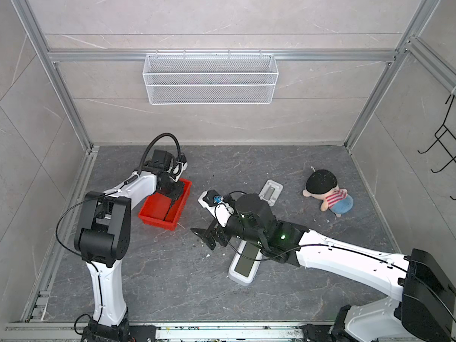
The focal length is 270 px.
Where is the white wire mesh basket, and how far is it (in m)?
(166, 83), 0.959 m
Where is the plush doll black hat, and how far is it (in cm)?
(321, 180), 100.0 cm
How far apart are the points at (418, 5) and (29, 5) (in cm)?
117.7
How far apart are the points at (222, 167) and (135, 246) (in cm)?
47.2
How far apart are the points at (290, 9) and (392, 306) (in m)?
0.815
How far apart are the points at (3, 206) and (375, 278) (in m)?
0.904
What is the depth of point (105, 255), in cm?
54.0
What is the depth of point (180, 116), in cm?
116.5
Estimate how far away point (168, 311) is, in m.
0.802
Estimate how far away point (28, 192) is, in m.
0.865
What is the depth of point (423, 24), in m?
0.852
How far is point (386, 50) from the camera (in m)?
0.943
